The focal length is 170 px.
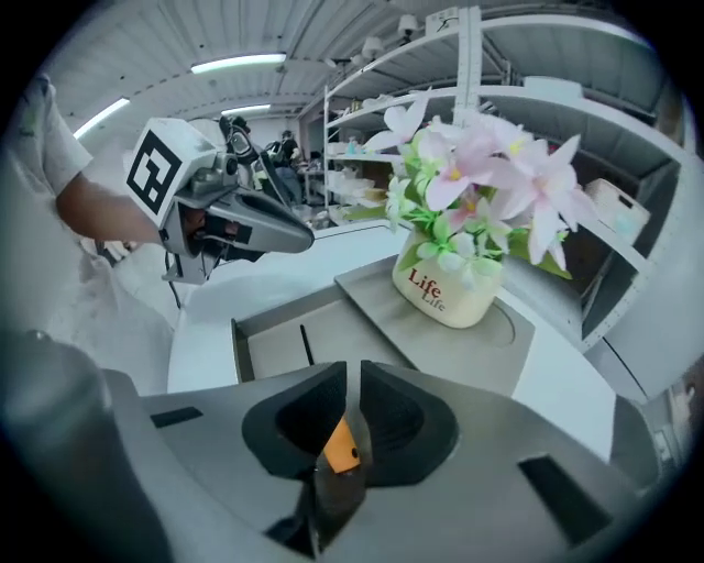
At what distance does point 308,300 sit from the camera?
22.2 cm

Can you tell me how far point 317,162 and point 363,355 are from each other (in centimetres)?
390.1

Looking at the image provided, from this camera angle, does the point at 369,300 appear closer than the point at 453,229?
No

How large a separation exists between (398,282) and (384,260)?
0.073 meters

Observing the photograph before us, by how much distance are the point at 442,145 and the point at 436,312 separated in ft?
0.484

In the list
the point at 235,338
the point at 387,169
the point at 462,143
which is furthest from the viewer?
the point at 387,169

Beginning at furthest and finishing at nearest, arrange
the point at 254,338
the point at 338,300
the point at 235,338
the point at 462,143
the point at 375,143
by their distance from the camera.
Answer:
the point at 338,300 → the point at 254,338 → the point at 235,338 → the point at 375,143 → the point at 462,143

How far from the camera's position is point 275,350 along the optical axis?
0.186 meters

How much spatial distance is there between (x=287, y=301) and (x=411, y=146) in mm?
210

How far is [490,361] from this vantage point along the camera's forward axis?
12.9 centimetres

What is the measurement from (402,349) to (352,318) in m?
0.094

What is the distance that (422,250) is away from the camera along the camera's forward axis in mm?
98

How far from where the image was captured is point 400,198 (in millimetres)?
95

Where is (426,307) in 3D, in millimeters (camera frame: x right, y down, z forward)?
(79, 28, 169)

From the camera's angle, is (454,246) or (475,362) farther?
(475,362)

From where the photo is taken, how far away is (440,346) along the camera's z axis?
0.146m

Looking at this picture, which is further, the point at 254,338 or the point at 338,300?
the point at 338,300

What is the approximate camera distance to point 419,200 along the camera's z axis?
0.095 meters

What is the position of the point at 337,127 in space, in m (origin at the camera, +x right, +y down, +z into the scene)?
(-0.213, -2.082, 1.768)

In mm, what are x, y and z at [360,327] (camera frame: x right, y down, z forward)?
(10, 61, 216)

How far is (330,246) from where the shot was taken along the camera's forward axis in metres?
0.402

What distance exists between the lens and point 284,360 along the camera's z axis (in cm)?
17.7

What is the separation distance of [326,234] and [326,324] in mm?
308
